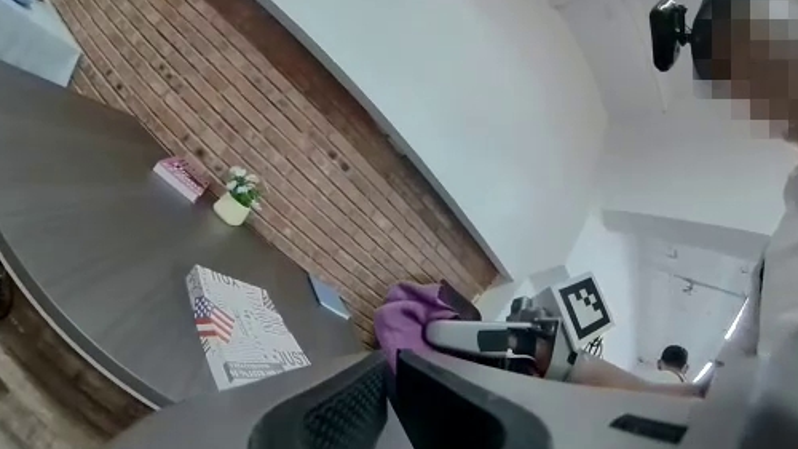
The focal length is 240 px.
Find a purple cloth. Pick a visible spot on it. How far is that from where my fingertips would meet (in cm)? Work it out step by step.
Where the fingertips would meet: pixel (407, 346), depth ≈ 11.0 cm
Purple cloth: pixel (412, 305), depth ≈ 22.8 cm
Forward = object depth − fingertip depth = 22.8 − 11.0 = 11.8 cm
Right of the fingertips ≈ 1.3 cm
Down from the fingertips ≈ 1.5 cm
Total distance = √(forward² + right² + down²) = √(11.8² + 1.3² + 1.5²) = 12.0 cm
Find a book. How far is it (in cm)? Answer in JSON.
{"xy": [249, 345], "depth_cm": 30.2}
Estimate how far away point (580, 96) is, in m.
1.301
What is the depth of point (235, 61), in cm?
73.1
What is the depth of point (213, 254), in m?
0.487
